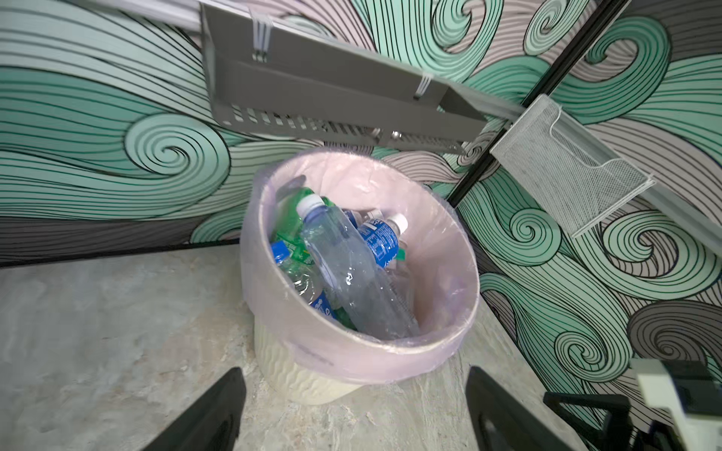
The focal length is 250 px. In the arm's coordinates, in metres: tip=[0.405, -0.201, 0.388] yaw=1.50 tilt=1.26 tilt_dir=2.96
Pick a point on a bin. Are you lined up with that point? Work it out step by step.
Bin: at (317, 359)
Going straight down, the gripper lands: below the picture
Error right in the picture ≈ 0.015 m
Error up in the picture ≈ 0.056 m
Picture right, in the arm's axes = (cos(yaw), sin(yaw)) = (cos(1.50), sin(1.50)) = (0.071, 0.997)
Picture up, in the arm's axes = (-sin(yaw), cos(yaw)) = (-0.997, 0.071)
Move = error right · picture right + error up · picture up = 0.015 · (0.071, 0.997) + 0.056 · (-0.997, 0.071) = (-0.055, 0.019) m
Goal = tip + move = (0.405, -0.201) + (-0.055, 0.019) = (0.350, -0.182) m
Distance to move = √((-0.055)² + 0.019²) = 0.058 m
Lined up (within 0.02 m)? 0.058 ≥ 0.02, so no
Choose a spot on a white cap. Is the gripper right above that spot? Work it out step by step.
White cap: at (309, 202)
Going straight down, the gripper lands: below the picture
Error right in the picture ≈ -0.017 m
Error up in the picture ≈ 0.226 m
Picture right, in the arm's axes = (cos(yaw), sin(yaw)) = (cos(1.50), sin(1.50)) = (0.071, 0.997)
Picture up, in the arm's axes = (-sin(yaw), cos(yaw)) = (-0.997, 0.071)
Move = error right · picture right + error up · picture up = -0.017 · (0.071, 0.997) + 0.226 · (-0.997, 0.071) = (-0.227, -0.001) m
Goal = tip + move = (0.405, -0.201) + (-0.227, -0.001) = (0.178, -0.202) m
Distance to move = √((-0.227)² + (-0.001)²) = 0.227 m
Lined up (within 0.02 m)? 0.227 ≥ 0.02, so no
